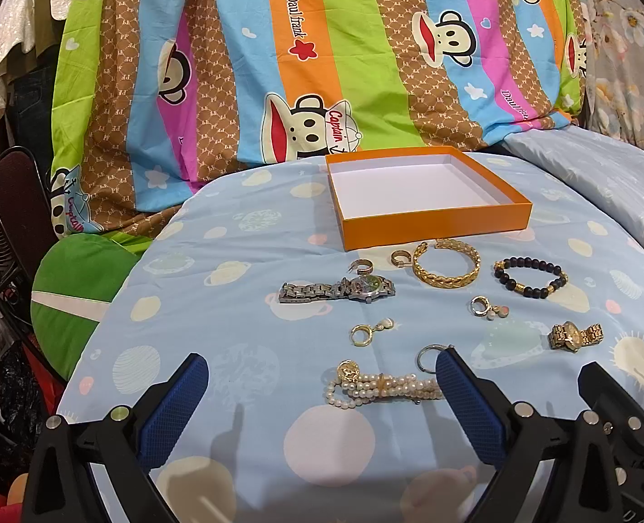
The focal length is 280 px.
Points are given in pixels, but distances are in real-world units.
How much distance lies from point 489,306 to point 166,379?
23.0cm

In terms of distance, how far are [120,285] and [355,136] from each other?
55.7 centimetres

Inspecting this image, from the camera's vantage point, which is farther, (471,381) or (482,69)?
(482,69)

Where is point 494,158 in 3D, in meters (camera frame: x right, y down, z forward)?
(0.336, -0.204, 0.445)

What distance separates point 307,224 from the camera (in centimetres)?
30.0

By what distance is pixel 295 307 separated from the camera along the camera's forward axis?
0.662 feet

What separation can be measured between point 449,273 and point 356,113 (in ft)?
1.565

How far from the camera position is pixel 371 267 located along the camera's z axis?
222 millimetres

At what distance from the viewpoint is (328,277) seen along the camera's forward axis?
8.79 inches

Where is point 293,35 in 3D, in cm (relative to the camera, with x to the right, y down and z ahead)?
(-6.4, -53.4, 49.6)

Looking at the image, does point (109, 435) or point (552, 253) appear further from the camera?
point (552, 253)

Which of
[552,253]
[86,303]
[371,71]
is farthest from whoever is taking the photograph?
[371,71]

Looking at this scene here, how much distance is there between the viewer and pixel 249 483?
103mm

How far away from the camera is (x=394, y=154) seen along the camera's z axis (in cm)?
39.5

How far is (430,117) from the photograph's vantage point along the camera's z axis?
54.8 centimetres

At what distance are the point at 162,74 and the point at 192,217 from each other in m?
0.406

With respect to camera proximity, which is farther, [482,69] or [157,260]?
[482,69]

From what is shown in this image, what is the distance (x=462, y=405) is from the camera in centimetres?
8.1

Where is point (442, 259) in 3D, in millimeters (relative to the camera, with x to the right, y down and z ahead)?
(102, -2, 222)

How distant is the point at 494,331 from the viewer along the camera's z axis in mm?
155

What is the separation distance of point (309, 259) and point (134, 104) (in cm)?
52.6

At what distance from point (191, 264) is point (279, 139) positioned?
1.270 ft

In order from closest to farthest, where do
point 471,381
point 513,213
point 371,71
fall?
point 471,381
point 513,213
point 371,71
